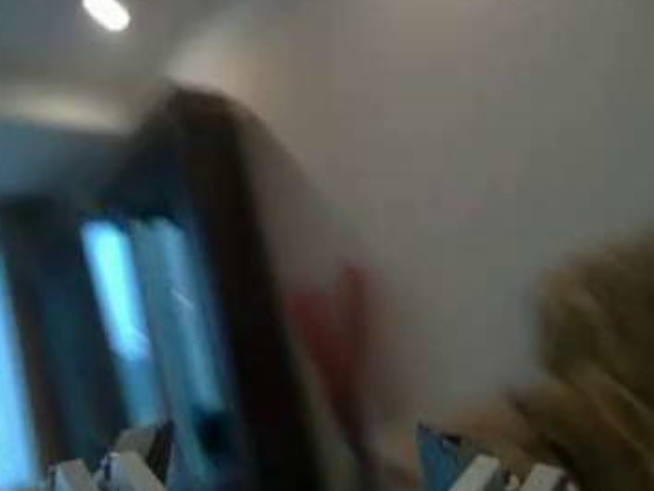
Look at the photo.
Q1. Of the point at (327, 76) and the point at (473, 98), which lies nearer to the camera?
A1. The point at (473, 98).

Q2. Let me check the distance from the point at (311, 249) to the point at (85, 274).
A2. Roughly 1.35 m.

Q3. Distance of the point at (85, 274) from the lens?
A3. Roughly 3.22 m from the viewpoint.

Q4. How much distance separates the camera from the point at (436, 399)?
A4. It's roughly 2.43 m from the lens.

Q5. Looking at this photo, what's the depth of the point at (177, 54)?
A5. 3.27 m.

